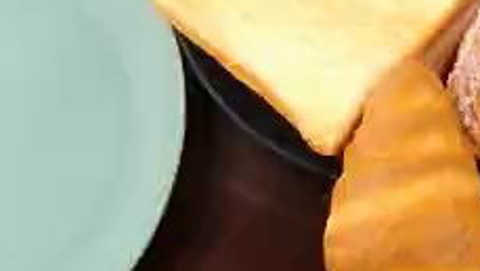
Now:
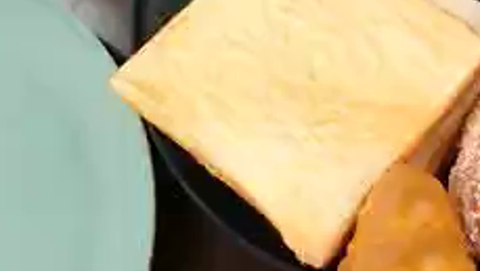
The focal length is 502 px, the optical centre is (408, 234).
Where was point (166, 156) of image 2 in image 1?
[196, 66]
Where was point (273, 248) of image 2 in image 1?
[288, 142]
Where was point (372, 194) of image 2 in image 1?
[377, 86]
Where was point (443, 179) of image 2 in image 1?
[442, 80]
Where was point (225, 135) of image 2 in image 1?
[248, 38]
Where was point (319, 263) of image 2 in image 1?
[328, 150]
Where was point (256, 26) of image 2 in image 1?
out of view
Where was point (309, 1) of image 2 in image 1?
out of view
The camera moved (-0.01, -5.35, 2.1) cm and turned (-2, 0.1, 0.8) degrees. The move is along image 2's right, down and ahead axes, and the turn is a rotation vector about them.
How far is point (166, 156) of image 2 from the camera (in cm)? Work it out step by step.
In image 1: (196, 66)
Lens distortion: small
Corrected for the turn = (196, 66) rotated by (2, -0.1, -0.8) degrees = (190, 49)
Shift in y = 49 - 156 = -107 px
Pixels from centre = 49 - 234 = -185 px
Depth = (focal length * move down - pixels from centre * move ahead) / shift = (502 * (-5.35) - (-185) * 2.1) / (-107) = (-2685.7 - (-388.5)) / (-107) = -2297.2 / (-107) = 21.5 cm
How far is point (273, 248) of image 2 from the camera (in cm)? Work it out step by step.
In image 1: (288, 142)
Lens distortion: small
Corrected for the turn = (288, 142) rotated by (2, -0.1, -0.8) degrees = (285, 125)
Shift in y = 125 - 248 = -123 px
Pixels from centre = 125 - 234 = -109 px
Depth = (focal length * move down - pixels from centre * move ahead) / shift = (502 * (-5.35) - (-109) * 2.1) / (-123) = (-2685.7 - (-228.9)) / (-123) = -2456.8 / (-123) = 20.0 cm
